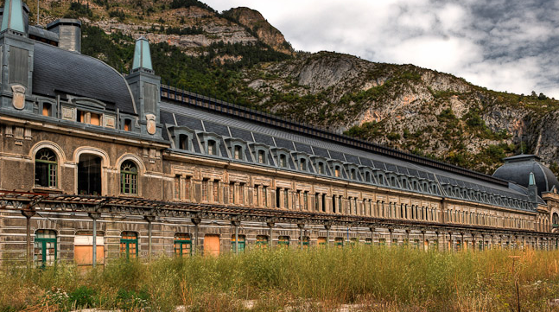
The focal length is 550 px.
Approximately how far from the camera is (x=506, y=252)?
19148mm

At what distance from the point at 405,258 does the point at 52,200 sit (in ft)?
61.2

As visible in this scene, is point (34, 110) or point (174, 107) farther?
point (174, 107)

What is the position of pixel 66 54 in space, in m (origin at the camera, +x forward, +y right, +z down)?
(34.61, -12.98, -6.23)

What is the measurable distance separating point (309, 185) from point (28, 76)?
2552 cm

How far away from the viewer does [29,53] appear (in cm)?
3125

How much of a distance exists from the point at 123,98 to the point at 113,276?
58.6 ft

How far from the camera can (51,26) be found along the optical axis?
129 feet

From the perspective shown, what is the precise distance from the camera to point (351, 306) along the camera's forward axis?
514 inches

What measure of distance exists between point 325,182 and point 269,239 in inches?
377

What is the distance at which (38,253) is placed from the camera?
29076 millimetres

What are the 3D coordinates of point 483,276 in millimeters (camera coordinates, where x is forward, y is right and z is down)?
(13787, 5200, 3086)

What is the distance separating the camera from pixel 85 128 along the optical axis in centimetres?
3165

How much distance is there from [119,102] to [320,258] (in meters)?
22.1

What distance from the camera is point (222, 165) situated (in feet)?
134

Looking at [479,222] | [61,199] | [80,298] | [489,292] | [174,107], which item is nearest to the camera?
[489,292]

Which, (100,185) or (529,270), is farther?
(100,185)

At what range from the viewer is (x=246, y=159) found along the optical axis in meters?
43.2

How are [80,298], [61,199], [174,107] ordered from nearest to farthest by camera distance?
[80,298] → [61,199] → [174,107]

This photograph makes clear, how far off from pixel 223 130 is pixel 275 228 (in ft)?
28.8

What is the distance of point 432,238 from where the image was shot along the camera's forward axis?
62.3 metres

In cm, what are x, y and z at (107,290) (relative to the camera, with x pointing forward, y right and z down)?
(1705, -521, 410)
